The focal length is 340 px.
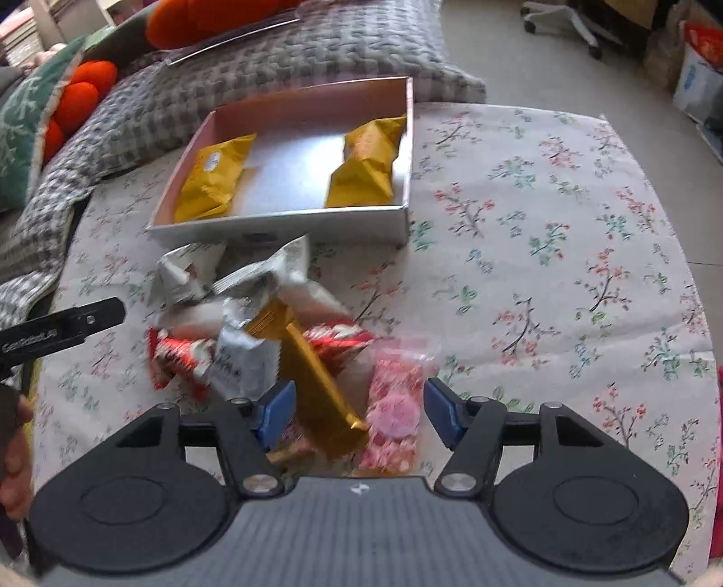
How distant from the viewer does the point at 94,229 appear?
1.214 ft

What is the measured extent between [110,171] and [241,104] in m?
0.254

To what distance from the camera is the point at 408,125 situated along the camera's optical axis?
0.259 m

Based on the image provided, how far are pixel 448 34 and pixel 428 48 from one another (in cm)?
115.2

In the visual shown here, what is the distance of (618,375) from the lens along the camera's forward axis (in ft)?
0.639

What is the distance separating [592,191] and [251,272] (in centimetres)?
32.1

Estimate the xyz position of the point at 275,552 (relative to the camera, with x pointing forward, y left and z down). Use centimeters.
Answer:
(4.0, 1.2, 3.7)

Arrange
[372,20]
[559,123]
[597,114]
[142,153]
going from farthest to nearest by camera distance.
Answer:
[597,114], [142,153], [372,20], [559,123]

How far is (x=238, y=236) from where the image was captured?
0.908 feet

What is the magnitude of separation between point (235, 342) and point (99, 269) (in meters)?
0.296

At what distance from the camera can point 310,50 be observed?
1.065ft

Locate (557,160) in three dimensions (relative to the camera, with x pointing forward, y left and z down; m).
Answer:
(0.281, -0.207, -0.154)

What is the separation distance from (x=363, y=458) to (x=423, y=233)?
18.0cm

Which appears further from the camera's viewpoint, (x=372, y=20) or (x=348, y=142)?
(x=372, y=20)

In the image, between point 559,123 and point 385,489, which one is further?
point 559,123

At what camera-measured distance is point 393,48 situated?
313mm

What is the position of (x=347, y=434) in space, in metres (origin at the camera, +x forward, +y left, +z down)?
(0.189, 0.006, 0.075)

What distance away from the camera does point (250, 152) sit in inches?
13.91

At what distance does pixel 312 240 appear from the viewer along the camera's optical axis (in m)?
0.274

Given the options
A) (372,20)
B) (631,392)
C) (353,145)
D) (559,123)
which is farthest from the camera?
(372,20)

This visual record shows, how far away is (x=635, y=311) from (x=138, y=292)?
1.571 ft

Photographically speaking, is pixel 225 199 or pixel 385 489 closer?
pixel 385 489

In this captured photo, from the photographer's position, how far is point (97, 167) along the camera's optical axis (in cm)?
38.2
